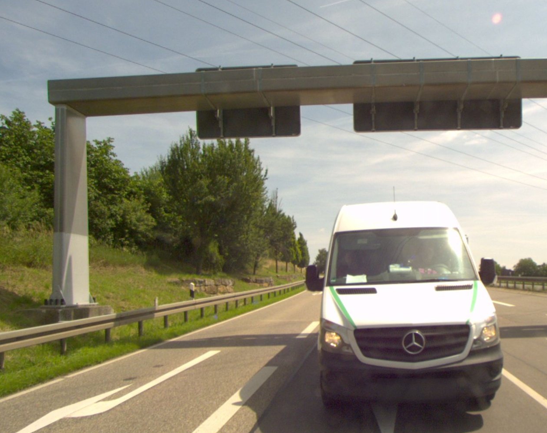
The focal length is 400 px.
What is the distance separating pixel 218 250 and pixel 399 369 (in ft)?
80.5

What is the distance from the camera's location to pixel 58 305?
1128cm

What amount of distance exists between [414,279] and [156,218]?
2036 cm

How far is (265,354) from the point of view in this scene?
8.22m

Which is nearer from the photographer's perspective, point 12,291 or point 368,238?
point 368,238

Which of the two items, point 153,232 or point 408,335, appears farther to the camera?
point 153,232

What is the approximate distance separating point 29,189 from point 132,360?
473 inches

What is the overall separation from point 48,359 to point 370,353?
8.59 meters

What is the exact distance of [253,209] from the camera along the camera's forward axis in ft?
76.1

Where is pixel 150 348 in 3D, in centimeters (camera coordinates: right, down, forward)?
(-272, 307, 973)

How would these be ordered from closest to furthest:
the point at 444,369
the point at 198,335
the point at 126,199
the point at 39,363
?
the point at 444,369 < the point at 39,363 < the point at 198,335 < the point at 126,199

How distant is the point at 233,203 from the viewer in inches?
925

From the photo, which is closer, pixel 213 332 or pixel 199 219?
pixel 213 332

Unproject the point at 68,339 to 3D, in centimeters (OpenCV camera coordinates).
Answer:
(-373, 236, 832)

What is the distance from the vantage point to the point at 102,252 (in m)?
19.1

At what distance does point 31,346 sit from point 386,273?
20.1 feet

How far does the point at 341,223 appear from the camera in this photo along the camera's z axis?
5496 millimetres

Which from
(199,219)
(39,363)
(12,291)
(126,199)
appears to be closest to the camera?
(39,363)

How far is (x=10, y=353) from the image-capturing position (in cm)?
714

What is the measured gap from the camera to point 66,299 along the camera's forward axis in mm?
11508

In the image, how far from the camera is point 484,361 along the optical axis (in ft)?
10.6

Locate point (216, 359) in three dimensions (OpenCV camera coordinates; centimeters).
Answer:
(-109, 289, 816)

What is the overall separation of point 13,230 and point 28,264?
206 cm
